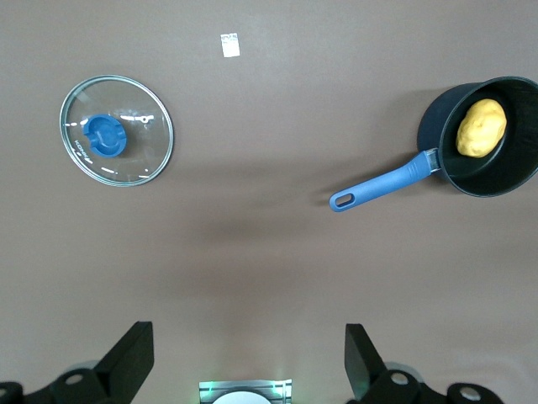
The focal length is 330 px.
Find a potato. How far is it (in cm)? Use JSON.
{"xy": [480, 128], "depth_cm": 48.9}
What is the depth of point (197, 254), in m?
0.586
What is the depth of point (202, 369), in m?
0.673
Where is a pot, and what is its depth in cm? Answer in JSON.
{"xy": [508, 173], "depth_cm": 51.8}
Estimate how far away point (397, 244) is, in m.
0.597
